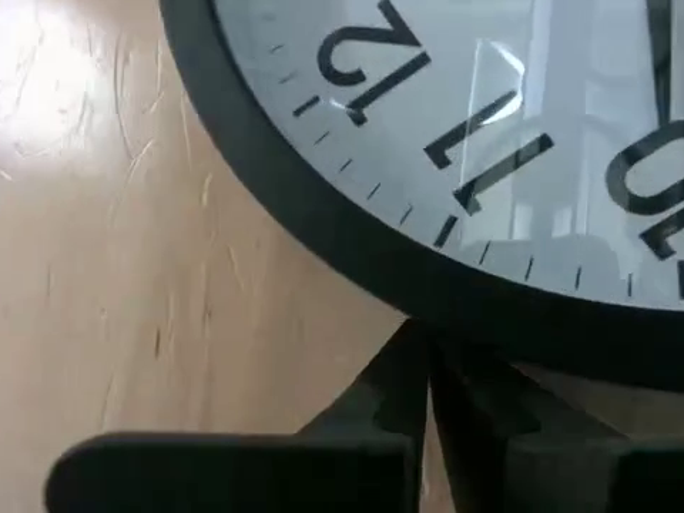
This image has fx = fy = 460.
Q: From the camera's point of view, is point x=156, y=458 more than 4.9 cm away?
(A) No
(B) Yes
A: (A)
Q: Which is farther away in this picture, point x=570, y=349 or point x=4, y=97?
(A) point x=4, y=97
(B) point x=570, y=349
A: (A)
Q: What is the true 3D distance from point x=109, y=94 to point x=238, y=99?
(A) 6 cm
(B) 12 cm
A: (A)
